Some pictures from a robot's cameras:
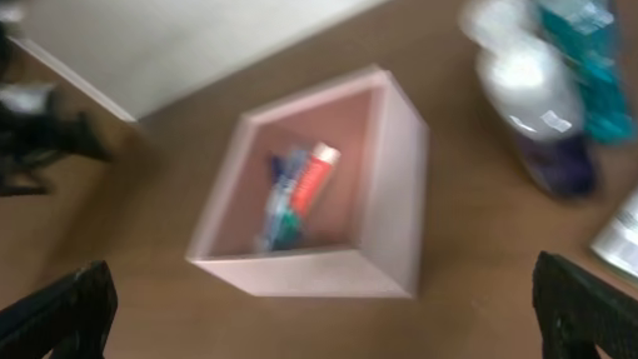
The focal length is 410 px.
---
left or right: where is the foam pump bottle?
right

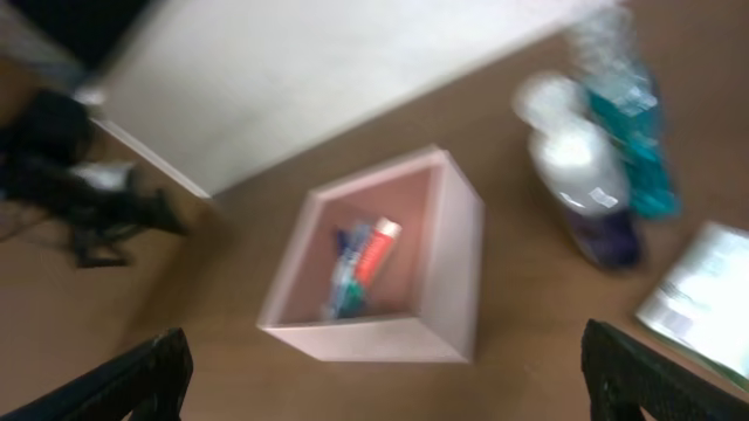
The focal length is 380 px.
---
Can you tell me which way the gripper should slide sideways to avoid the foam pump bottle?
left

